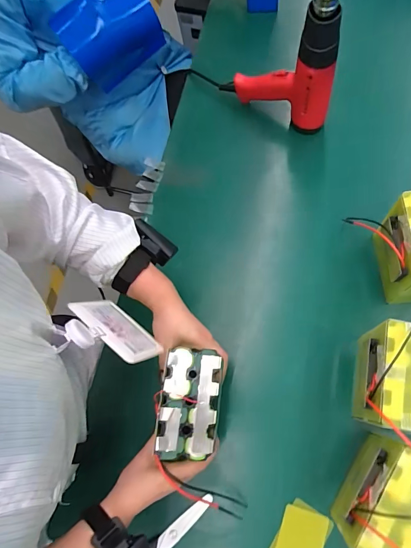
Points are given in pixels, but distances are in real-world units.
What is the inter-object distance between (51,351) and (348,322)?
19.04 inches

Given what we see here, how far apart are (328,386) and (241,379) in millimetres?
153

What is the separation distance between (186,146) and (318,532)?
2.458 feet

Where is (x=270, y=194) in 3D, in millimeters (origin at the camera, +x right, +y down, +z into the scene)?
(144, -157, 692)

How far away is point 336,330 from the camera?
1.926 ft

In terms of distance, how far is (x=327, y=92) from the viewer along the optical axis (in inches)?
24.31

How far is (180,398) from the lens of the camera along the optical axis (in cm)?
43.0

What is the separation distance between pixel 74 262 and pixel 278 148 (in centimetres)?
48.6

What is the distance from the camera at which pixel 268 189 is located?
27.40 inches

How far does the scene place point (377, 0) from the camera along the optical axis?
2.765 feet

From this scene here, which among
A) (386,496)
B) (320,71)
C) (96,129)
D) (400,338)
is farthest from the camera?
(96,129)

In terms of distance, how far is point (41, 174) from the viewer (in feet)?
1.41

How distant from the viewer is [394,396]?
38.7 centimetres

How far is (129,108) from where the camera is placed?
1046 millimetres

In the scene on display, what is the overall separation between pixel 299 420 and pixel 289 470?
0.08 m

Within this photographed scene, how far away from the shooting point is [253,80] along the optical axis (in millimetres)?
713

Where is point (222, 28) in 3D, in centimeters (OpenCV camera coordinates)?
(6.7, -66.3, 99.5)

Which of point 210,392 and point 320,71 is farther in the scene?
point 320,71

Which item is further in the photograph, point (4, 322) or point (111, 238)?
point (111, 238)

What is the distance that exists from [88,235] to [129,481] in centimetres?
32.1

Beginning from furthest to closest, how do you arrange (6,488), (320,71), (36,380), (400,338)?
(320,71) → (400,338) → (36,380) → (6,488)

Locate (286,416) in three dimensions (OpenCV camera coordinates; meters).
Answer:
(0.147, 0.251, 0.554)

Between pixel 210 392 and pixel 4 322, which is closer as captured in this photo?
pixel 4 322
